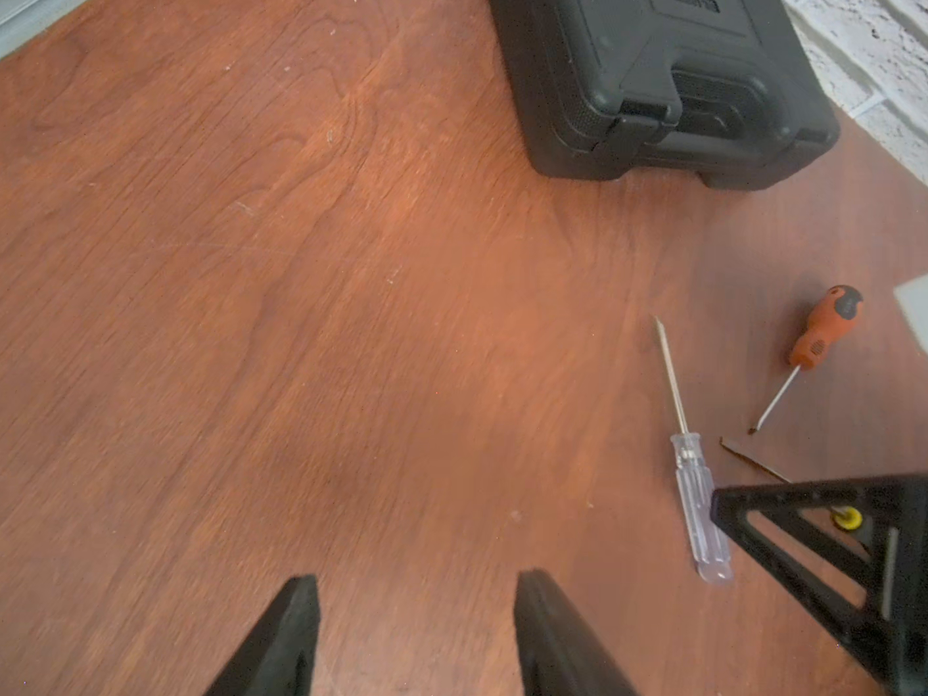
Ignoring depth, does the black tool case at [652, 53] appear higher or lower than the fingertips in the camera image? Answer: higher
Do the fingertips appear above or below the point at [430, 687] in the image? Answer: above
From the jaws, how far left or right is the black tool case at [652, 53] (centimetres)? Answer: 13.7 cm to the right
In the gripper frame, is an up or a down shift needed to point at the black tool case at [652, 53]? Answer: up
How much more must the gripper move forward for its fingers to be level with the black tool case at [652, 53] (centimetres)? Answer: 24.3 cm
